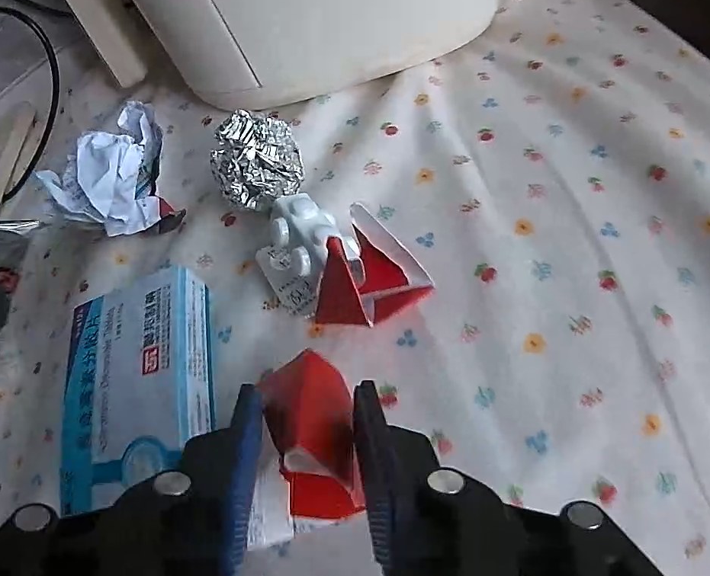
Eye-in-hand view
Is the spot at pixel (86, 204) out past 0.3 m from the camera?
no
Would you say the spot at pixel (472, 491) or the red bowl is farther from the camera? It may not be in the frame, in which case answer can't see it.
can't see it
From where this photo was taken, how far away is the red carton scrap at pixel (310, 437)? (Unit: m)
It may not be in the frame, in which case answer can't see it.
0.108 m
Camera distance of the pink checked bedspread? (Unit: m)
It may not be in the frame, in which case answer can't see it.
can't see it
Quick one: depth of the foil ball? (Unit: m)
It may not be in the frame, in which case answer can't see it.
0.187 m
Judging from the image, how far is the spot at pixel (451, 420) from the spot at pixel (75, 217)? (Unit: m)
0.180 m
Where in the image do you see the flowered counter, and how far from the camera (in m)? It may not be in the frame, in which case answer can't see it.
(647, 286), 0.146 m
